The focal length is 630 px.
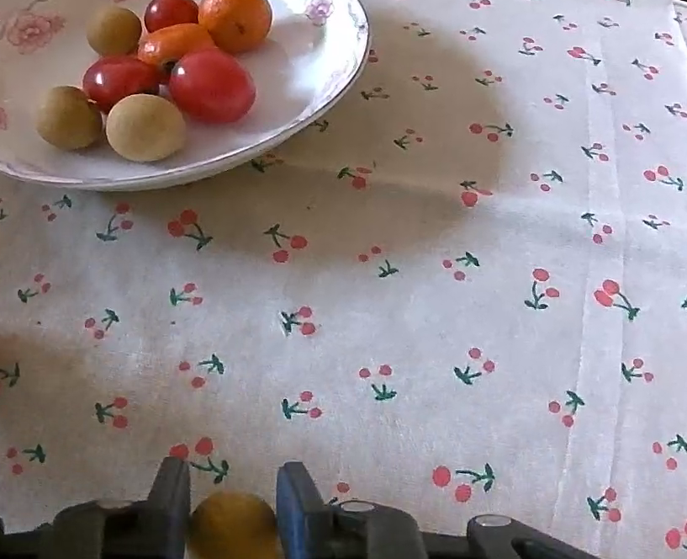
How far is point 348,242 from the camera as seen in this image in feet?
0.752

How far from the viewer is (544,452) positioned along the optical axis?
0.610 feet

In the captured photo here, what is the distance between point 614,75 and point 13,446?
0.319 meters

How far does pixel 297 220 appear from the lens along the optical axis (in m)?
0.234

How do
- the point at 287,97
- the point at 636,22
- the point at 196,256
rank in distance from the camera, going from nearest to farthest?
the point at 196,256
the point at 287,97
the point at 636,22

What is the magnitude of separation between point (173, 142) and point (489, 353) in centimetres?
14.0

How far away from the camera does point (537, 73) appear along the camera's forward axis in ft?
0.953

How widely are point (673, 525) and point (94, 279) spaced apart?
0.720 ft

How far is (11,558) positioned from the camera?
75 millimetres

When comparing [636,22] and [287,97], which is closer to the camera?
[287,97]

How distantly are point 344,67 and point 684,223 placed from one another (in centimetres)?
15.5

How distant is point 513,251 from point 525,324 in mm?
31

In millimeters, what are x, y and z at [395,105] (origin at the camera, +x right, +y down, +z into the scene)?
(25, -78, 274)

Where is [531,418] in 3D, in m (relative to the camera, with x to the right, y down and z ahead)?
(0.062, 0.043, 0.192)

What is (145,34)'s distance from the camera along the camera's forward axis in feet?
0.936

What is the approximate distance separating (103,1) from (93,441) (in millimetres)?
239

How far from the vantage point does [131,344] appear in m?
0.203

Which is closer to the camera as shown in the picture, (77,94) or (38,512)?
(38,512)

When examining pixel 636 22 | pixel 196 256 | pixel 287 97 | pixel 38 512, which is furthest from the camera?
pixel 636 22

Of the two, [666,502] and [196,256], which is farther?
[196,256]

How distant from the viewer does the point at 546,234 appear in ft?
0.766

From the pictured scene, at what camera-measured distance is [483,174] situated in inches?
9.86

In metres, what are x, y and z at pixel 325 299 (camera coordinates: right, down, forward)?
(-0.006, 0.007, 0.216)
